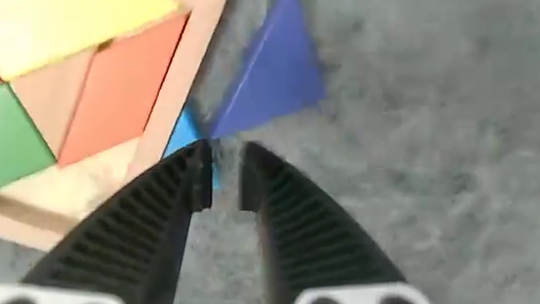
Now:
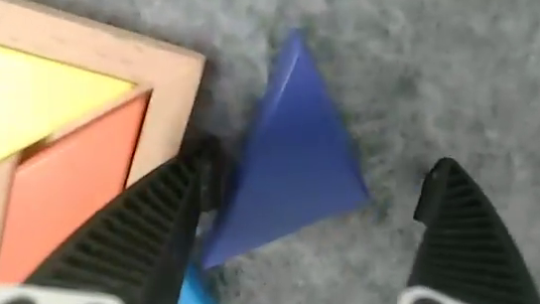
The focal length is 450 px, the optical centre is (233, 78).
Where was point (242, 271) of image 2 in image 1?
[235, 151]
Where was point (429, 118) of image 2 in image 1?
[370, 48]
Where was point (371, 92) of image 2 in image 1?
[333, 27]
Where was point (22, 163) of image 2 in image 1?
[96, 56]
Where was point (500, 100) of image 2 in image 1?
[418, 39]
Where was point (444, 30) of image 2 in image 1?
out of view
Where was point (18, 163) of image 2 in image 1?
[93, 56]
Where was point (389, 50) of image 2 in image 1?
out of view
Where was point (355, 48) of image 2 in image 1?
out of view
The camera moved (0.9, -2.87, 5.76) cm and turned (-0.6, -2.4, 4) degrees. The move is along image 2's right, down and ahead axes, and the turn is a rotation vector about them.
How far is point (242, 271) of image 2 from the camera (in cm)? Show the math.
In image 1: (235, 151)
Lens distortion: small
Corrected for the turn = (235, 151) rotated by (0.6, 2.4, -4) degrees = (259, 145)
Disparity in y = 145 - 271 = -126 px
Pixels from centre = 145 - 78 = 67 px
Depth = (focal length × move down - pixels from centre × move ahead) / disparity = (450 × (-2.87) - 67 × 5.76) / (-126) = (-1291.5 - 385.92) / (-126) = -1677.42 / (-126) = 13.3 cm
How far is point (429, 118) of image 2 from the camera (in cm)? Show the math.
In image 1: (370, 48)
Lens distortion: small
Corrected for the turn = (370, 48) rotated by (0.6, 2.4, -4) degrees = (388, 33)
Disparity in y = 33 - 118 = -85 px
Pixels from centre = 33 - 78 = -45 px
Depth = (focal length × move down - pixels from centre × move ahead) / disparity = (450 × (-2.87) - (-45) × 5.76) / (-85) = (-1291.5 - (-259.2)) / (-85) = -1032.3 / (-85) = 12.1 cm
